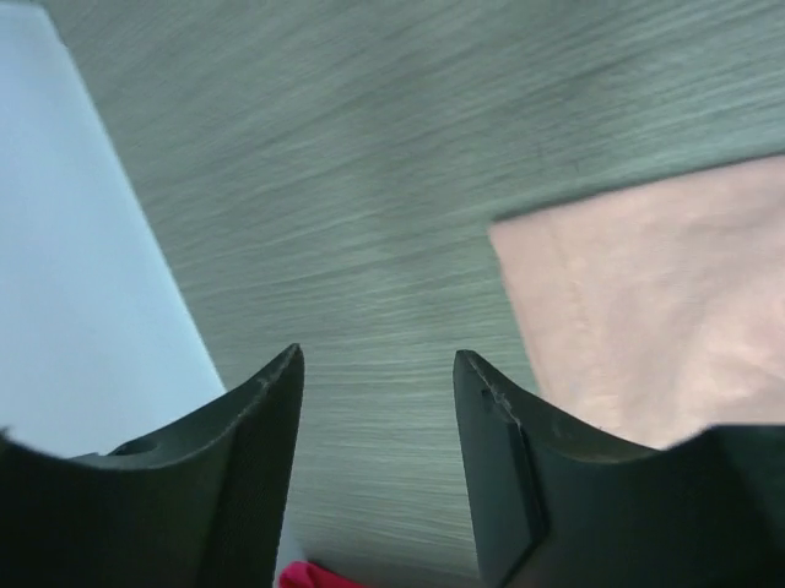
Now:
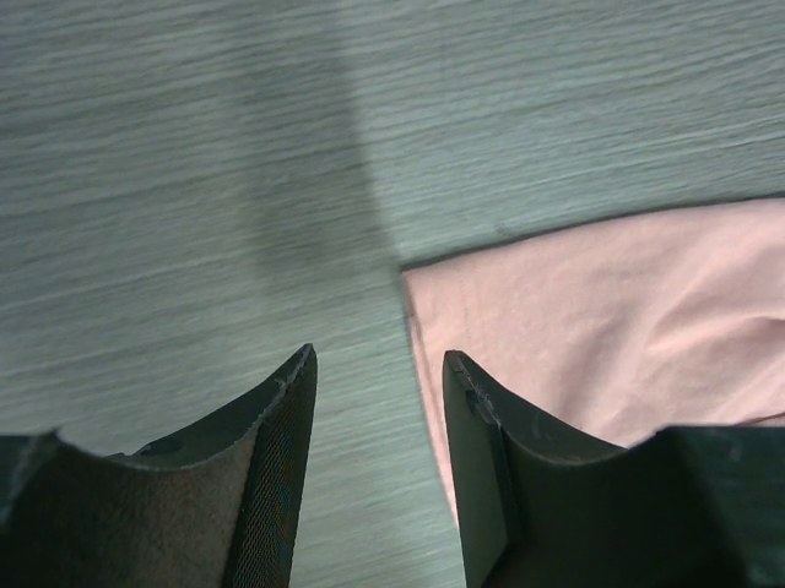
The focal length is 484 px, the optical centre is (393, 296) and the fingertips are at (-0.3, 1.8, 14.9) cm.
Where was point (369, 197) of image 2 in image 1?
[459, 166]
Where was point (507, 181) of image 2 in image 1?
[585, 140]
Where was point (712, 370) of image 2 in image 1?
out of view
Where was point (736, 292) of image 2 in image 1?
out of view
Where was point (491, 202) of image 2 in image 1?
[571, 161]
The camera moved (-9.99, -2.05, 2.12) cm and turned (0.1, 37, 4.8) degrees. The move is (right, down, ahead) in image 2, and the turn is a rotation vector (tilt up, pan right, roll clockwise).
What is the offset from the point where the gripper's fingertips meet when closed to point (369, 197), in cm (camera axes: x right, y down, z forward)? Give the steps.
In image 1: (459, 166)
Lens distortion: small
Without the rotation = (459, 166) rotated by (-0.1, -37, -4.8) degrees = (109, 157)
Disparity in x = 109 - 369 = -260 px
Pixels from centre = 109 - 393 = -284 px
Depth = (focal length * move right - pixels from centre * move ahead) / disparity = (484 * (-9.99) - (-284) * 2.12) / (-260) = (-4835.16 - (-602.08)) / (-260) = -4233.08 / (-260) = 16.3 cm
Right of the camera = (x - centre x) * depth / focal length = (369 - 393) * 16.3 / 484 = -0.8 cm
Down from the camera = (y - centre y) * depth / focal length = (197 - 296) * 16.3 / 484 = -3.3 cm
Offset = (right, down, depth) - fingertips = (-0.8, -3.3, 16.3) - (-0.3, 1.8, 14.9) = (-0.5, -5.1, 1.4) cm
Would the fingertips close on that exact spot? no
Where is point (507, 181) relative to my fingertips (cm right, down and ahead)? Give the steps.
In image 1: (585, 140)
Lens distortion: small
Without the rotation = (585, 140) rotated by (-0.1, -37, -4.8) degrees = (247, 144)
Disparity in x = 247 - 507 = -260 px
Pixels from centre = 247 - 393 = -146 px
Depth = (focal length * move right - pixels from centre * move ahead) / disparity = (484 * (-9.99) - (-146) * 2.12) / (-260) = (-4835.16 - (-309.52)) / (-260) = -4525.64 / (-260) = 17.4 cm
Right of the camera = (x - centre x) * depth / focal length = (507 - 393) * 17.4 / 484 = 4.1 cm
Down from the camera = (y - centre y) * depth / focal length = (181 - 296) * 17.4 / 484 = -4.1 cm
Offset = (right, down, depth) - fingertips = (4.1, -4.1, 17.4) - (-0.3, 1.8, 14.9) = (4.4, -5.9, 2.5) cm
Would the fingertips close on that exact spot? no
